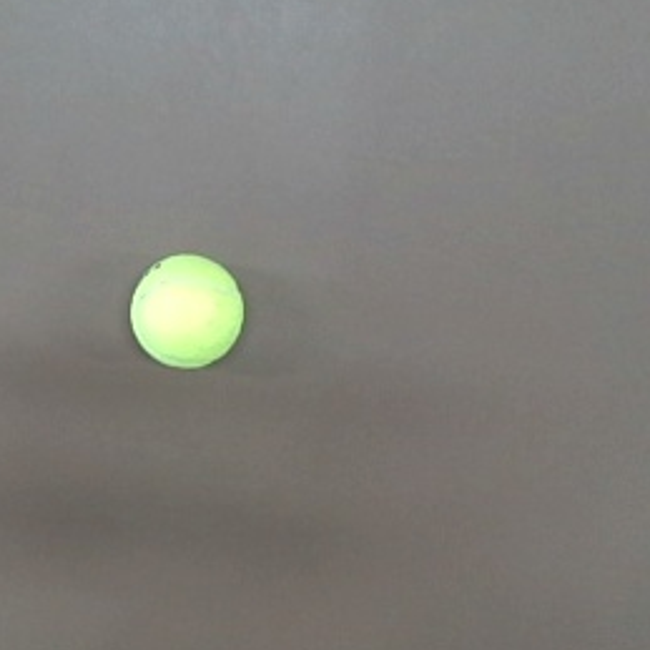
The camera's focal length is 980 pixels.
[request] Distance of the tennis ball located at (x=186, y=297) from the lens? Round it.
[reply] 55cm
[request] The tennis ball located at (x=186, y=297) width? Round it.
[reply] 6cm
